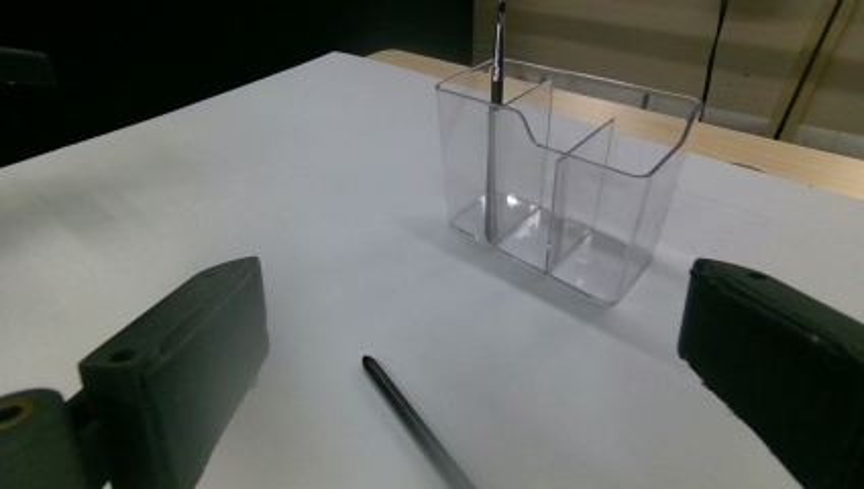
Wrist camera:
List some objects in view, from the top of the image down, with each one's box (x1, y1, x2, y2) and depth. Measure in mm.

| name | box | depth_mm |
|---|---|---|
| black pen | [485, 0, 505, 244] | 273 |
| clear plastic organizer | [436, 61, 701, 304] | 215 |
| black pen | [363, 357, 475, 489] | 204 |

